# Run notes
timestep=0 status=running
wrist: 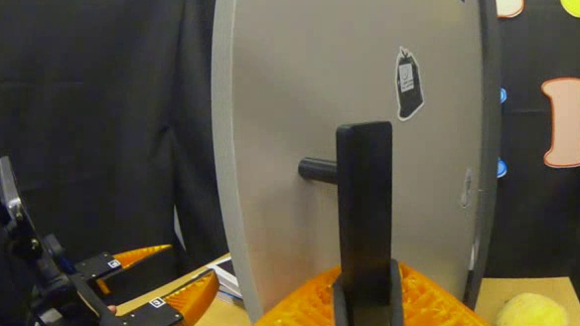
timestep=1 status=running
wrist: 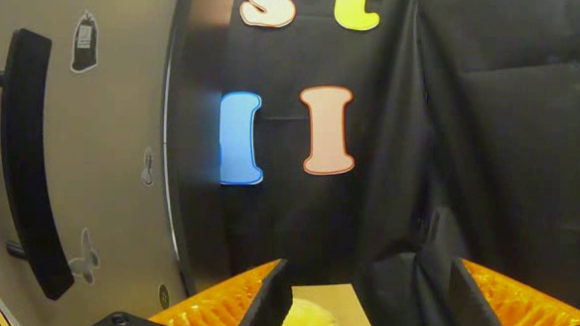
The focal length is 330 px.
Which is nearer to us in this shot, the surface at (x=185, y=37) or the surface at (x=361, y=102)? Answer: the surface at (x=185, y=37)
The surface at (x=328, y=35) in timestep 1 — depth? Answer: 803 millimetres
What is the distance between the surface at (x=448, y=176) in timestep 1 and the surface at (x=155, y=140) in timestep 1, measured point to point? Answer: 620 millimetres
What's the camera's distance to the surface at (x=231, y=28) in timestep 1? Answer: 795 millimetres
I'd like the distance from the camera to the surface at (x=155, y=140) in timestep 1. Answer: 341 millimetres
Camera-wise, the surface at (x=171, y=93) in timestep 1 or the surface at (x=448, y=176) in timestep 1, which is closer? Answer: the surface at (x=171, y=93) in timestep 1
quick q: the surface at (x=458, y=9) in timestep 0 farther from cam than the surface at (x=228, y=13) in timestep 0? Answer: yep
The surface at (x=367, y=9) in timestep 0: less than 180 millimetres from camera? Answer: yep
